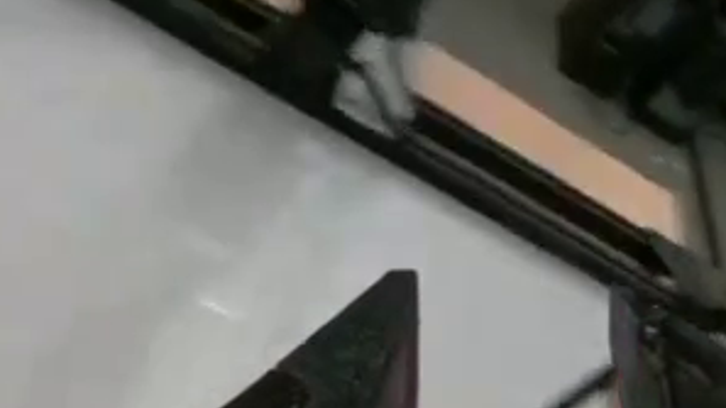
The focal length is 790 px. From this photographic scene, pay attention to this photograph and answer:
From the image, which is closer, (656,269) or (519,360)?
(519,360)

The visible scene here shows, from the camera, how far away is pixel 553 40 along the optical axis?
284.1 centimetres

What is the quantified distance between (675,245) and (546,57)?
2.153 meters

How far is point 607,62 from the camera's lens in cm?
269.4

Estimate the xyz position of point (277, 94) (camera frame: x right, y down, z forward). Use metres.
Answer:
(-0.057, -0.076, 0.545)

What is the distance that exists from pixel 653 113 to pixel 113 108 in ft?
8.620

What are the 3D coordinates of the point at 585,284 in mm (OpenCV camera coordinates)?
(168, 61, 588)

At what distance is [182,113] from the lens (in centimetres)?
49.3

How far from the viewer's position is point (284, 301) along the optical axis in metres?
0.444

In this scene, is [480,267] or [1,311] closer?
[1,311]

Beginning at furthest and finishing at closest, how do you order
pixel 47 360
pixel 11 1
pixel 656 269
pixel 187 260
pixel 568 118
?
pixel 568 118 > pixel 656 269 > pixel 11 1 > pixel 187 260 > pixel 47 360

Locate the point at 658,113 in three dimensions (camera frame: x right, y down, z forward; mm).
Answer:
(1076, -328, 2783)

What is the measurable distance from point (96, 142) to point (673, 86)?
8.585 feet

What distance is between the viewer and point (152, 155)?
0.462m

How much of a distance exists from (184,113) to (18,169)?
0.364ft

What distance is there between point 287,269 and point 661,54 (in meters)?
2.502

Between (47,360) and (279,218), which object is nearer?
(47,360)

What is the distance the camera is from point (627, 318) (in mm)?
95

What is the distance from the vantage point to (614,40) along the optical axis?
2.639m

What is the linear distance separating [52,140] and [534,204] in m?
0.341

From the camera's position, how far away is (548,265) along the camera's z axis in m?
0.581

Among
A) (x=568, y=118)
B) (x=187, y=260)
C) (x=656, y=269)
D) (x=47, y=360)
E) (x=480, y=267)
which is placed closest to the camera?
(x=47, y=360)

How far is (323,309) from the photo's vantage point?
453mm
